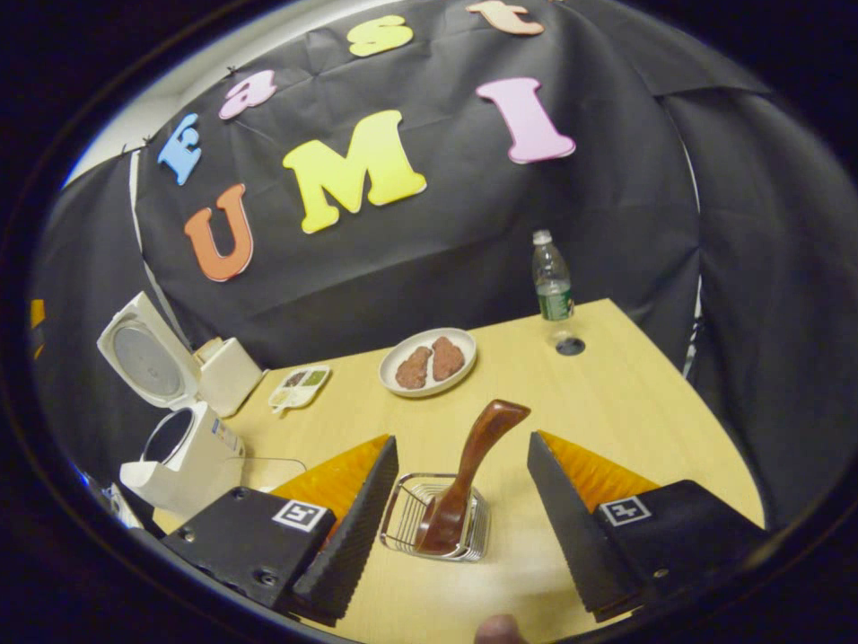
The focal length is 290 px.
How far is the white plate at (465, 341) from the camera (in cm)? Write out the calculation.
Real span ≈ 20.0 cm
Opposite edges: (381, 379), (475, 347)
Span in pixels = √((475 − 381)² + (379 − 347)²) = 99 px
Distance from the camera = focal length × real span / span in pixels = 290 × 20.0 / 99 = 58.6 cm
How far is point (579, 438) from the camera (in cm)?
30.9
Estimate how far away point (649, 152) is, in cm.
48.7
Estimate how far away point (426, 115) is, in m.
0.53
